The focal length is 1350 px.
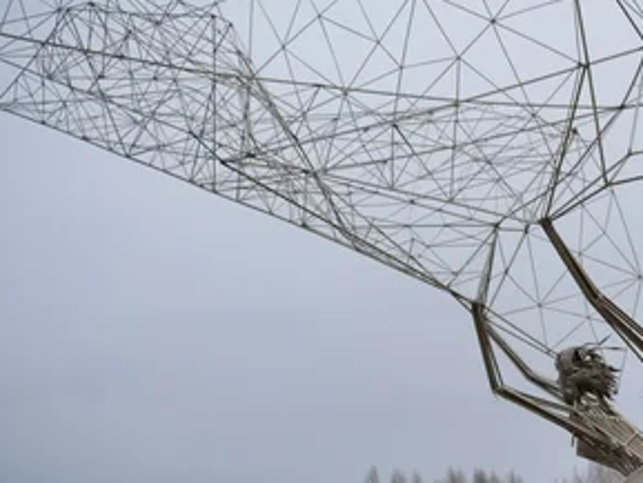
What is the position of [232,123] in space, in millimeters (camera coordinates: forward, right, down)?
(26480, -1711, -2279)

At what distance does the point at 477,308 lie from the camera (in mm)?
23699

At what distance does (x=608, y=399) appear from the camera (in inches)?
898

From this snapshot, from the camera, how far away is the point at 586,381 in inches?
890

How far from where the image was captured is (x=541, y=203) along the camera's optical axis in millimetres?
25620

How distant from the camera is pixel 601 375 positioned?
74.1 feet

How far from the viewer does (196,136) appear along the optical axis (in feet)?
86.6

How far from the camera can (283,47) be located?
1065 inches

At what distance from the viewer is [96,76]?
2676 cm

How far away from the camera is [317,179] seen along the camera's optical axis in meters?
25.9
